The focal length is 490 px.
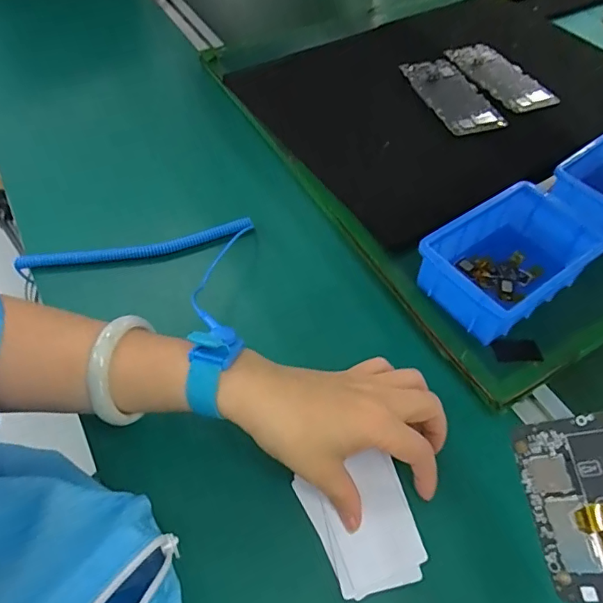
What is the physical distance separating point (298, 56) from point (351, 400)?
1.820 ft

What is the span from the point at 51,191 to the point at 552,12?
118.4 centimetres

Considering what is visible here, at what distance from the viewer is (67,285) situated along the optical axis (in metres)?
0.49

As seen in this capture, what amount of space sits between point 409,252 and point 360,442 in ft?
0.71

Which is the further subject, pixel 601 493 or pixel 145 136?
pixel 145 136

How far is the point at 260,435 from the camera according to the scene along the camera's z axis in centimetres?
30.7

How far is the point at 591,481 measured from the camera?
0.670ft

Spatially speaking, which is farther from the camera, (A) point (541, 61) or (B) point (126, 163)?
(B) point (126, 163)

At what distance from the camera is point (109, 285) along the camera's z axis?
50.0 centimetres

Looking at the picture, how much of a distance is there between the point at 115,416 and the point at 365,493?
184 millimetres

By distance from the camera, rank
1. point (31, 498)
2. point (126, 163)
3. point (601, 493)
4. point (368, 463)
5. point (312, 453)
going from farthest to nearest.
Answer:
1. point (126, 163)
2. point (368, 463)
3. point (312, 453)
4. point (31, 498)
5. point (601, 493)

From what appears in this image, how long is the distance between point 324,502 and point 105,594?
166 millimetres

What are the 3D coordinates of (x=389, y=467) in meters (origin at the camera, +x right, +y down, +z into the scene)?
(0.066, 0.124, 0.369)

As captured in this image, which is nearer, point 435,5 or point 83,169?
point 435,5

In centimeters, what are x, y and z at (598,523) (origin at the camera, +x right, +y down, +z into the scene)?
(12.1, 9.0, 20.0)

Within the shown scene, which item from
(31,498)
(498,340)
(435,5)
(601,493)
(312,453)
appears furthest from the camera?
(435,5)

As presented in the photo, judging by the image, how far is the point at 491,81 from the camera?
617mm

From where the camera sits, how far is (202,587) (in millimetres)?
425

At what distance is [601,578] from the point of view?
0.20m

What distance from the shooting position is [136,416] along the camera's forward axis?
34.4 cm

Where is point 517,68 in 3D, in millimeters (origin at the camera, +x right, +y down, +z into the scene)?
(293, -315, 649)

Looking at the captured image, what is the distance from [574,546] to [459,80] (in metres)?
0.58

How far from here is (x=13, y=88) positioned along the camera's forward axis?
103.2cm
